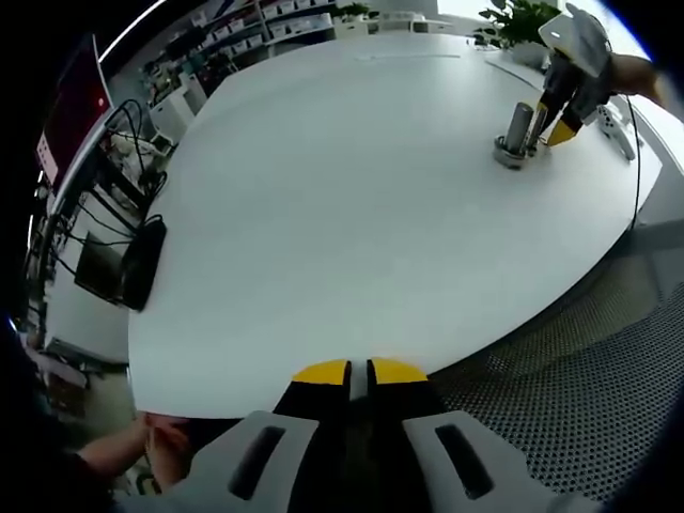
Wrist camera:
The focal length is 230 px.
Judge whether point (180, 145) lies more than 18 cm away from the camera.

Yes.

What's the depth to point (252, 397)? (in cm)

Depth: 12.2 cm.

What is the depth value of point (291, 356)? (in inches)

It's 5.2 in away.

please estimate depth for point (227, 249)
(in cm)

I'd estimate 17.8 cm.

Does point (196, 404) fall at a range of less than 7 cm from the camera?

No.

